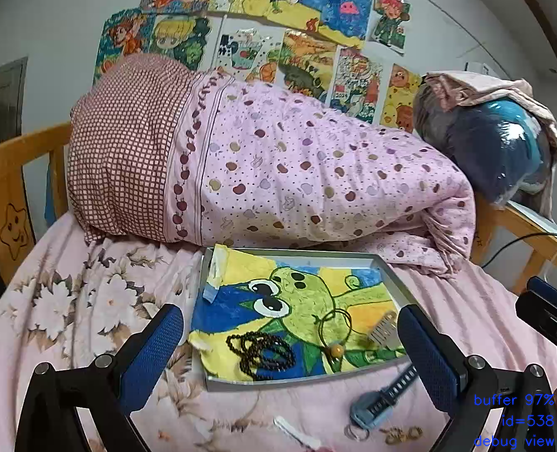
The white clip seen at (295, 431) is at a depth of 7.9 inches.
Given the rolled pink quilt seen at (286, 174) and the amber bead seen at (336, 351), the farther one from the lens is the rolled pink quilt.
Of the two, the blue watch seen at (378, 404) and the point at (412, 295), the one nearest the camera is the blue watch seen at (378, 404).
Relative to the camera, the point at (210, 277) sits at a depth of 15.3 inches.
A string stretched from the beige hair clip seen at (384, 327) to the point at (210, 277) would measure 10.7 inches.
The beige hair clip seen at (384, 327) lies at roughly 12.1 inches from the camera.
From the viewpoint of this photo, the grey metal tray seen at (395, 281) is 17.6 inches away.
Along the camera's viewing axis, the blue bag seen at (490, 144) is 17.7 inches out.
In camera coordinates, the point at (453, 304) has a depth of 16.1 inches.
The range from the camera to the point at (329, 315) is 14.9 inches.
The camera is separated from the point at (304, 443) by 7.4 inches.
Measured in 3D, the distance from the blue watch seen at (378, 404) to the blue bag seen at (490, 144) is 24.9 inches.
